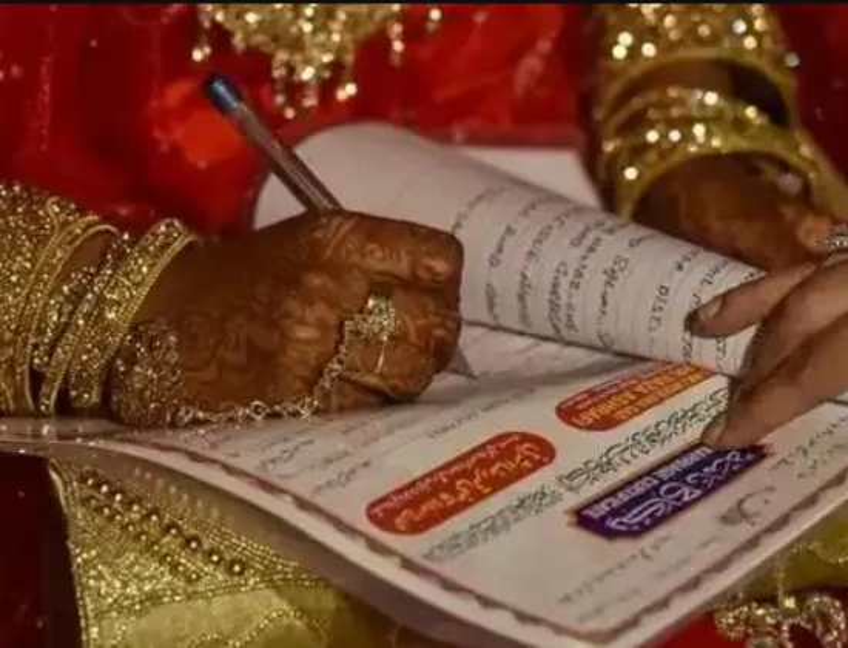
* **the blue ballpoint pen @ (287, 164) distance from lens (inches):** 39.6
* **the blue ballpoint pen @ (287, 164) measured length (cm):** 13.5
